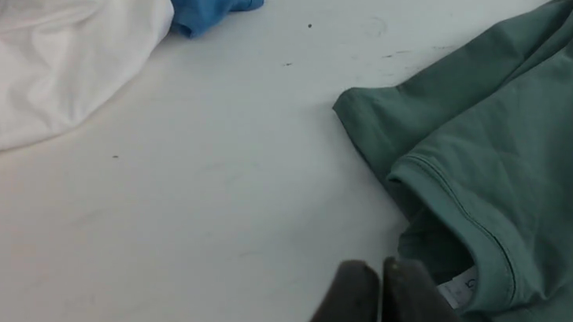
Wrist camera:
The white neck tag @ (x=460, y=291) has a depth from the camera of 389 mm.
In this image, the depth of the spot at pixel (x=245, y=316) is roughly 421 mm.
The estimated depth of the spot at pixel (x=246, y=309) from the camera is 424 mm.
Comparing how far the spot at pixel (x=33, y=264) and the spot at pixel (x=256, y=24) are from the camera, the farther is the spot at pixel (x=256, y=24).
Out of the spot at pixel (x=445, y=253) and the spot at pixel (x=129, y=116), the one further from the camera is the spot at pixel (x=129, y=116).
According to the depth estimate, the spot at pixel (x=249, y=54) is 549 mm from the camera.
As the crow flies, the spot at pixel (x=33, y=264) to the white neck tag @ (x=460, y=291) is 254 mm.
